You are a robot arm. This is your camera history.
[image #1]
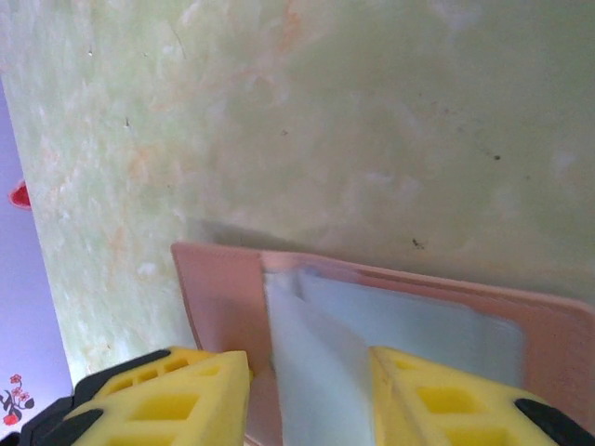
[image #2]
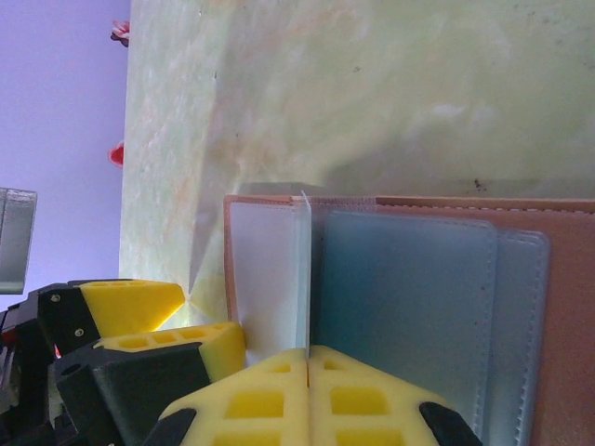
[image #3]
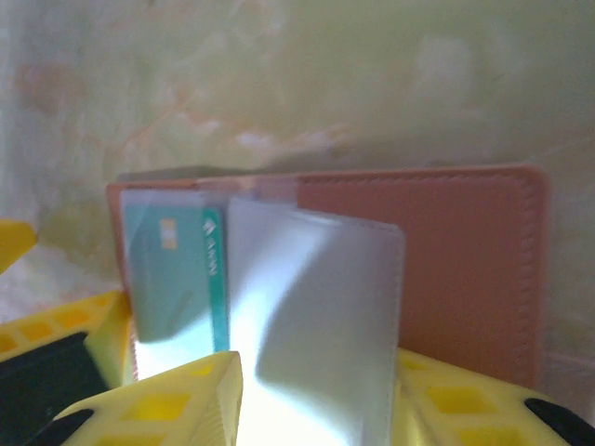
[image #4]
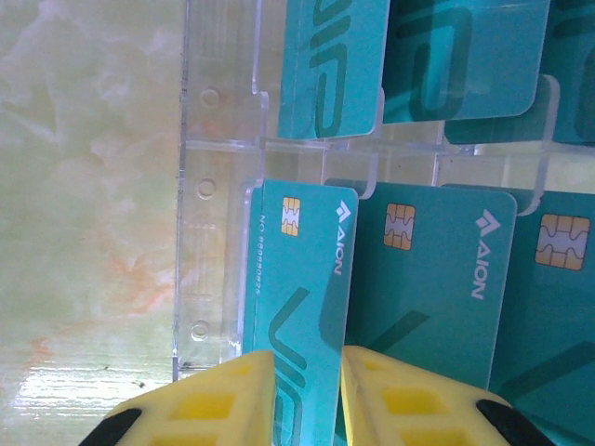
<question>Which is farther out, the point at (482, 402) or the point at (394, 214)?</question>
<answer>point at (394, 214)</answer>
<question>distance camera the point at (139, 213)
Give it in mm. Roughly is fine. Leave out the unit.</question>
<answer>149</answer>
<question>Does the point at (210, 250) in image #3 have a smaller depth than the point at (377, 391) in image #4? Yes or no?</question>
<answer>no</answer>
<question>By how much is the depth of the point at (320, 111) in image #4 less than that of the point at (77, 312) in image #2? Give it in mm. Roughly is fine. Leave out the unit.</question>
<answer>110</answer>
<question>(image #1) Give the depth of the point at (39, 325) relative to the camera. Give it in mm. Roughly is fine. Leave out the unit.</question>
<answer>506</answer>
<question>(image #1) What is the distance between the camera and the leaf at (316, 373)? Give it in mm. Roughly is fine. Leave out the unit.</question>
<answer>138</answer>
